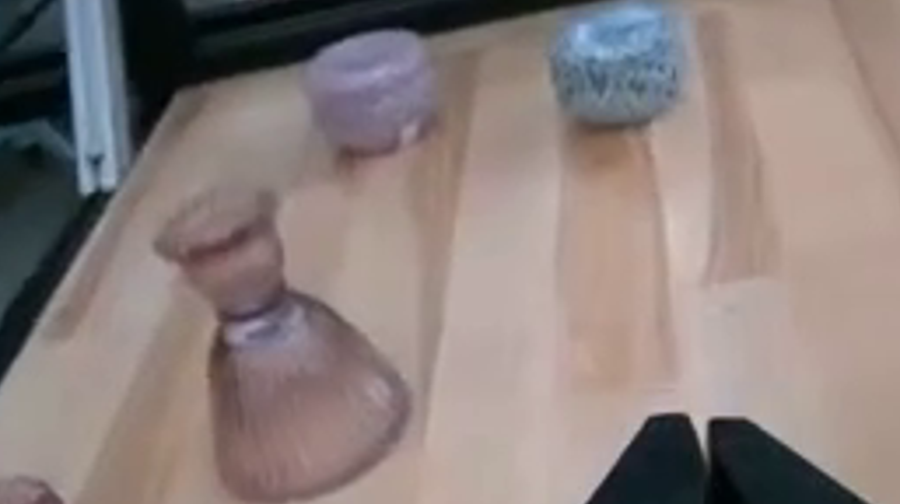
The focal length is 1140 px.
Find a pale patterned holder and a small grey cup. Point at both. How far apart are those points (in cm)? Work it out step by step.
Pale patterned holder: pixel (365, 82), depth ~ 52.7 cm
Small grey cup: pixel (614, 50), depth ~ 49.8 cm
Gap in the image plane ~ 11.5 cm
Depth gap = 52.7 - 49.8 = 2.9 cm
Straight-line distance = sqrt(gap in the image plane**2 + depth gap**2) = sqrt(11.5**2 + 2.9**2) = 11.9 cm
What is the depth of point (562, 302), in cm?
42.2
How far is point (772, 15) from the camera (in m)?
0.578
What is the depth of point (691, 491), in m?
0.088
